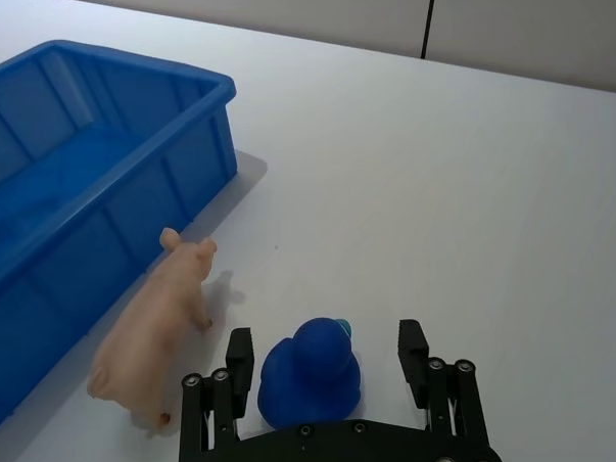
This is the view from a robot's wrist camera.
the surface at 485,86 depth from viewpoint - 380 mm
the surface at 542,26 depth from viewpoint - 364 mm
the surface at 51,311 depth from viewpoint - 195 mm
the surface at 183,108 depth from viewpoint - 296 mm
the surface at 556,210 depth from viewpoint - 268 mm
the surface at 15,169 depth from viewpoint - 314 mm
